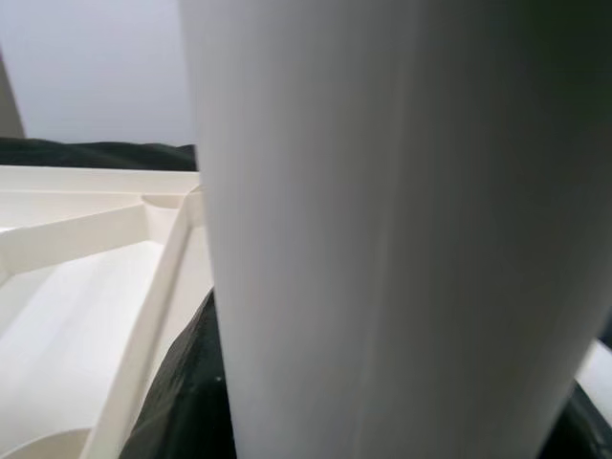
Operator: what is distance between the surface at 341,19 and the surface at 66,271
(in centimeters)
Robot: 25.7 centimetres.
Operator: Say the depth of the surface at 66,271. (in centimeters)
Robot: 24.0 centimetres.
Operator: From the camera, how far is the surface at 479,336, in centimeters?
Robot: 5.2 centimetres.
